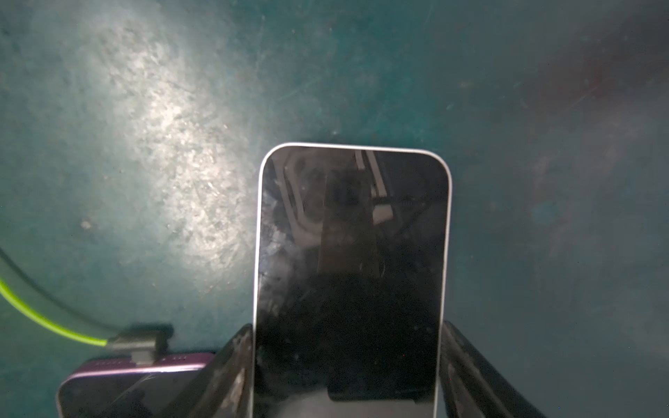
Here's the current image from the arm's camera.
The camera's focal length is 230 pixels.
the purple phone vertical offset from gripper line, tool frame ... 0.03 m down
the purple phone left-right relation to gripper ... left
